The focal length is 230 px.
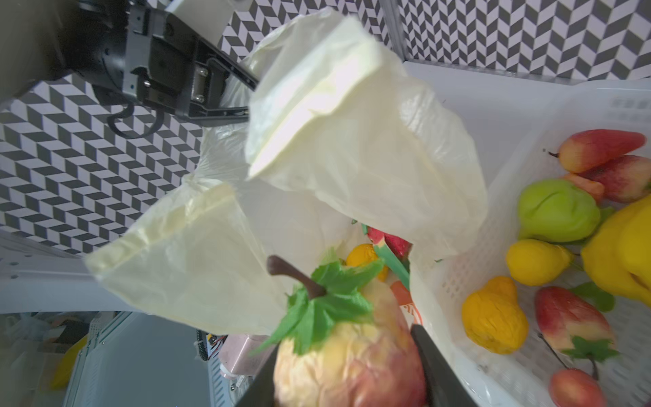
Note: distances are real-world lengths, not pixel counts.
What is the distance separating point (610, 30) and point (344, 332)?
57.1cm

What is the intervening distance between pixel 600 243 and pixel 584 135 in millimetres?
136

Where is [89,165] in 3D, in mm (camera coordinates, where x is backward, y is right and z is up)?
(-494, -559, 95)

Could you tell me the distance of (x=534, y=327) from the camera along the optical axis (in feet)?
0.857

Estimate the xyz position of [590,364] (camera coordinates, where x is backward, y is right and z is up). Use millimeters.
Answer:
(-220, 238, -139)

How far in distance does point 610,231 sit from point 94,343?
3.686ft

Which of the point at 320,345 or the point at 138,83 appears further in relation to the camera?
the point at 138,83

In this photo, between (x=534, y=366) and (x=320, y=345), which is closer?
(x=320, y=345)

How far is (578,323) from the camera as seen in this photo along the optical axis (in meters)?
0.222

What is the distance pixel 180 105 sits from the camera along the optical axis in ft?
0.646

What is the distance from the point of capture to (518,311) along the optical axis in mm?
237

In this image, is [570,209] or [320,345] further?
[570,209]

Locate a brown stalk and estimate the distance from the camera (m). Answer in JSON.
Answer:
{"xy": [313, 288], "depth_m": 0.071}

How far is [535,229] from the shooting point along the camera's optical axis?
259mm

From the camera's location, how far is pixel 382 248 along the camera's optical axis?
0.338 m

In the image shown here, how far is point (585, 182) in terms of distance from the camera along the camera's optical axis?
27.3 centimetres

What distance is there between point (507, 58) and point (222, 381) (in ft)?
2.729

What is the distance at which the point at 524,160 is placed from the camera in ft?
0.903
